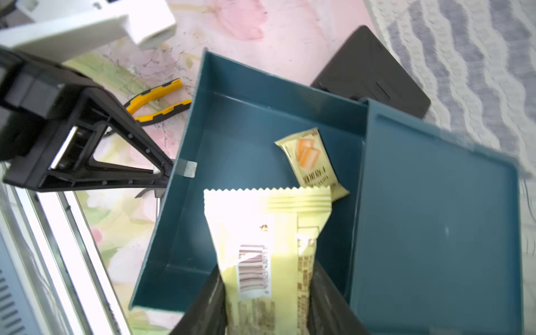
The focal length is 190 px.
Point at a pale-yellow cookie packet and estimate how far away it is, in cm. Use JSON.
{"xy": [302, 145], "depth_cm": 20.0}
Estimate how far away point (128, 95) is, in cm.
31.7
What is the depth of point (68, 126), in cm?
10.8
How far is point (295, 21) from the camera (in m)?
0.420
